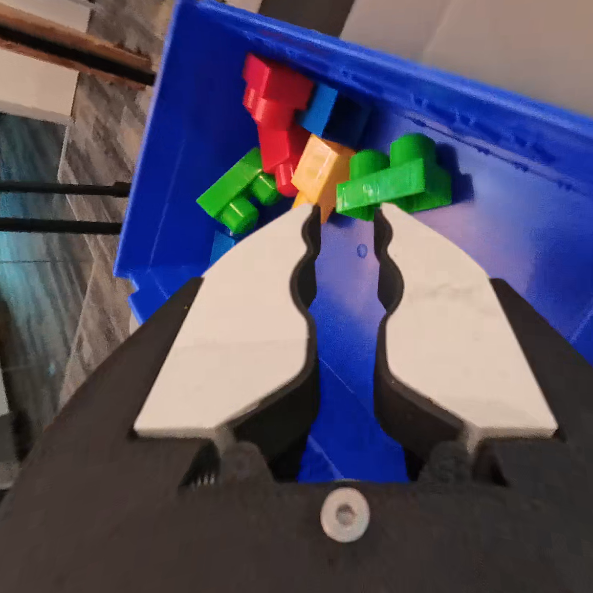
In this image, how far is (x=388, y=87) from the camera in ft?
0.508

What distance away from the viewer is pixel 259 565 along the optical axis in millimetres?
51

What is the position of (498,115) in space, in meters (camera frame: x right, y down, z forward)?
(0.065, -0.059, 0.111)

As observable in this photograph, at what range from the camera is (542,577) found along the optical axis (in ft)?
0.150

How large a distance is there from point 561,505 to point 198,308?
7.2 cm

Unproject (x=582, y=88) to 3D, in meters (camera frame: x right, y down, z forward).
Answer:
(0.138, -0.101, 0.159)

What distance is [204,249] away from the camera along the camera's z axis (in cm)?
36.0

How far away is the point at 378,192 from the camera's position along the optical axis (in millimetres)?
212

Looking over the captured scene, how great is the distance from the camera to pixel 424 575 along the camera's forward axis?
0.048 m

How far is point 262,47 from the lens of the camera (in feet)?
0.790

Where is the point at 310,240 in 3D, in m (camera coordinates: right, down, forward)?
(0.005, -0.017, 0.111)

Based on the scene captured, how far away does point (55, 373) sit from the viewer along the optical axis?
4.123m

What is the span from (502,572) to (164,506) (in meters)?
0.041

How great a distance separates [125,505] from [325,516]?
28mm

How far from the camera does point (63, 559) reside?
58 mm
